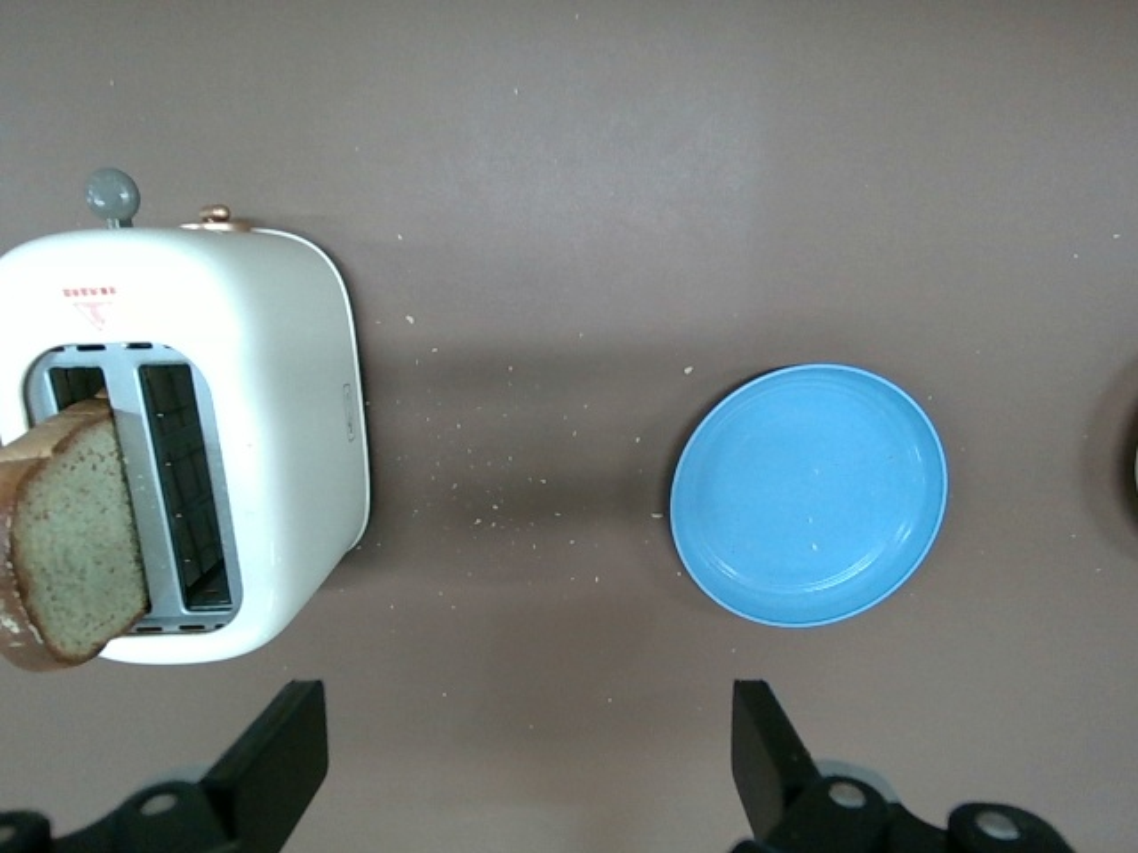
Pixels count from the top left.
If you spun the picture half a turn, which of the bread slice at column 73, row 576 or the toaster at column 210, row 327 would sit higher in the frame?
the bread slice
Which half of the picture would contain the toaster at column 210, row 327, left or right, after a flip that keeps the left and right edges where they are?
left
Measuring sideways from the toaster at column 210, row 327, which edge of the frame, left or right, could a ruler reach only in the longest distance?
right
